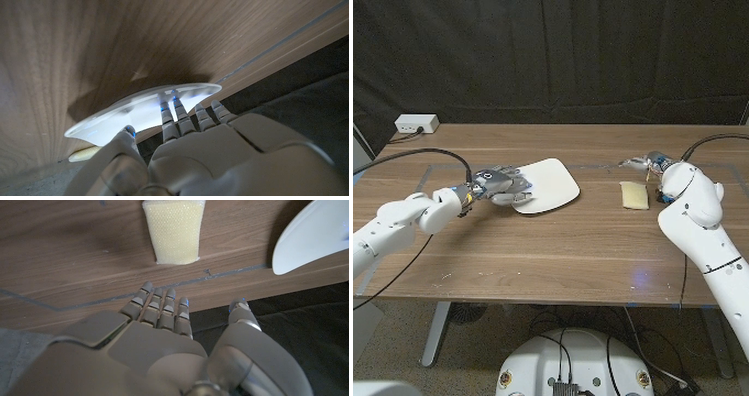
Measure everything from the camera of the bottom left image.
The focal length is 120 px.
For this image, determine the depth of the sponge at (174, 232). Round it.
16 cm or so.
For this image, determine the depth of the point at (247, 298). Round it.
52 cm or so.
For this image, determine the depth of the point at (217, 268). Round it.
28 cm or so.
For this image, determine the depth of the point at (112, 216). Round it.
15 cm or so.
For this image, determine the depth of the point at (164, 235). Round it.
16 cm or so.
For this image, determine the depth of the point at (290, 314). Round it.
51 cm or so.
